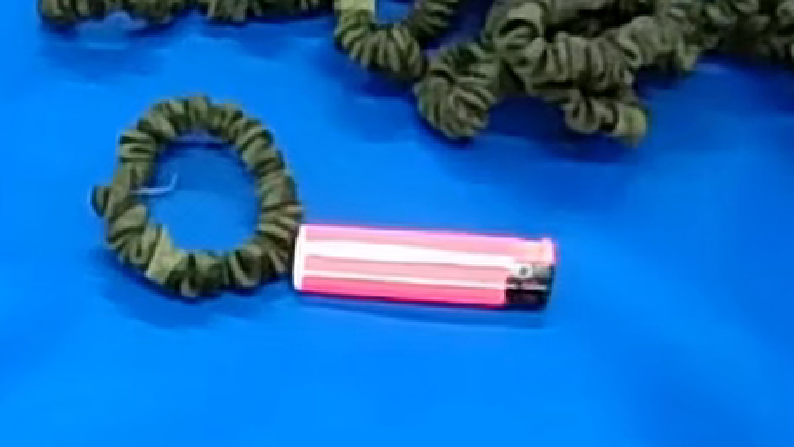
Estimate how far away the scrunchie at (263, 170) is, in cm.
44.7
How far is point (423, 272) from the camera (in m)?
0.43
